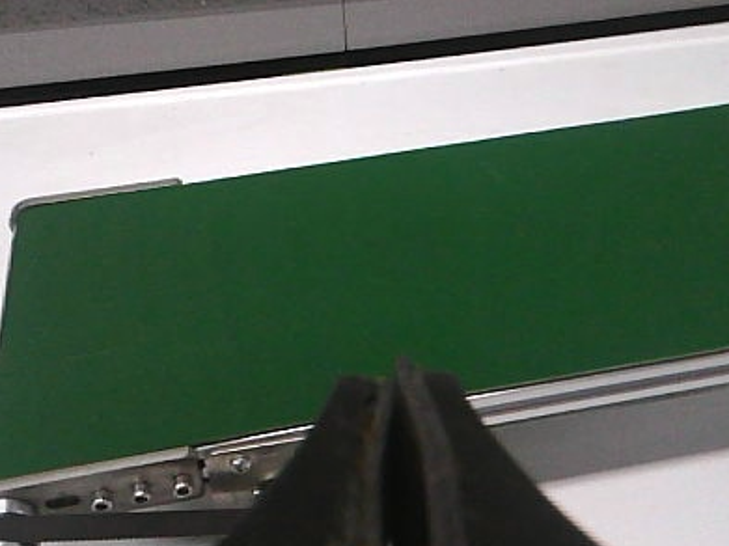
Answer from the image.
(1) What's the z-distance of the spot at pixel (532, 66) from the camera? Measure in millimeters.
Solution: Roughly 617 millimeters
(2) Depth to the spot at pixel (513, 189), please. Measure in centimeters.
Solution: Roughly 43.2 centimeters
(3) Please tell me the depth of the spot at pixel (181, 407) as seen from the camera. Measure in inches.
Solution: Roughly 13.9 inches
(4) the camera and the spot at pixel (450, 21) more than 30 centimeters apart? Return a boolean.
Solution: True
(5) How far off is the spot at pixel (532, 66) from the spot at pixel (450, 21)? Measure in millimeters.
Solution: Roughly 64 millimeters
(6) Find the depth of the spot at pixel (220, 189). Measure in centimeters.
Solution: Roughly 44.0 centimeters
